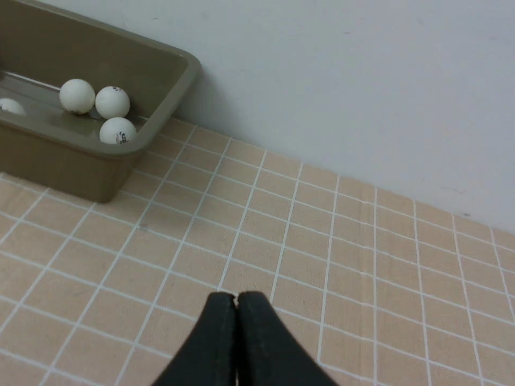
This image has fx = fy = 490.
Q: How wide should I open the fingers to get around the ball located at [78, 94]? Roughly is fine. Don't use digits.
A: four centimetres
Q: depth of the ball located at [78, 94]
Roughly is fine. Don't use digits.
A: fifty-seven centimetres
